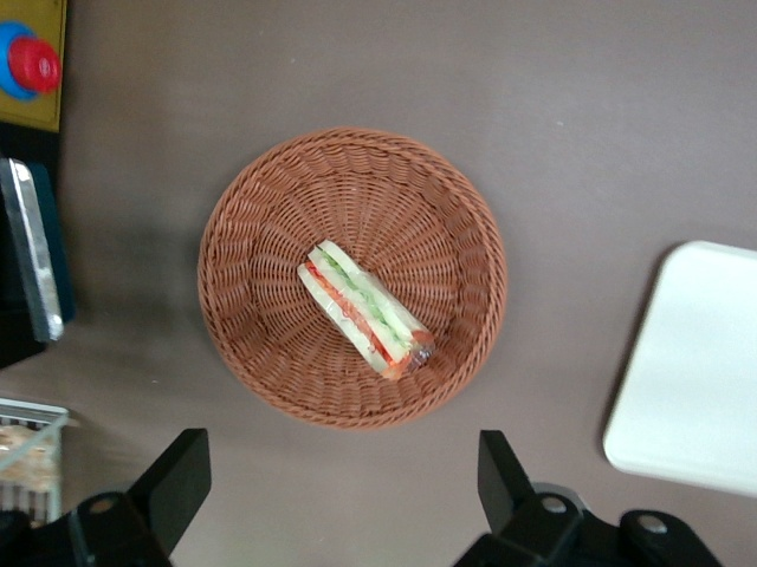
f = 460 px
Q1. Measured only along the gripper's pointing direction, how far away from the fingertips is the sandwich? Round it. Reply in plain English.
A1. 9 inches in the pointing direction.

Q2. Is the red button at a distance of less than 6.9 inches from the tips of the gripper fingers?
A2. No

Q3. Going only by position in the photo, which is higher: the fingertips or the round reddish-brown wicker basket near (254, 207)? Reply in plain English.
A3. In the photo, the round reddish-brown wicker basket near (254, 207) appears higher than the fingertips.

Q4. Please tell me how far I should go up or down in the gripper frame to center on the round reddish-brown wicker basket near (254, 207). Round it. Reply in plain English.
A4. Shift 3 inches up.

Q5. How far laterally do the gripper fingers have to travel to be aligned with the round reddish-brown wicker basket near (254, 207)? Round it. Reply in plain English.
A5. 4 inches left, roughly.

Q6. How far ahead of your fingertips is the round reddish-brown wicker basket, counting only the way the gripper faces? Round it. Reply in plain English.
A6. 12 inches in the pointing direction.

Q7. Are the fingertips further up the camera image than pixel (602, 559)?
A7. Yes.

